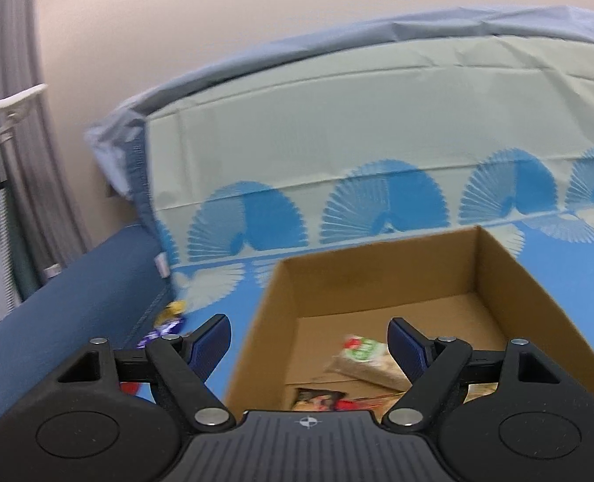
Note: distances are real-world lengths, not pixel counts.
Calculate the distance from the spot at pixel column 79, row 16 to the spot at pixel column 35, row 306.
38 inches.
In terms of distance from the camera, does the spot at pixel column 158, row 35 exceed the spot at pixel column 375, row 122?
Yes.
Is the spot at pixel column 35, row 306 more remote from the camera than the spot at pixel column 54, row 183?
No.
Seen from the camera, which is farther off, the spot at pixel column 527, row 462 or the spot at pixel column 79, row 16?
The spot at pixel column 79, row 16.
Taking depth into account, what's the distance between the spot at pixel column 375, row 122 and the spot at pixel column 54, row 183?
39 inches.
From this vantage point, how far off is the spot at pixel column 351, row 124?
25 inches.
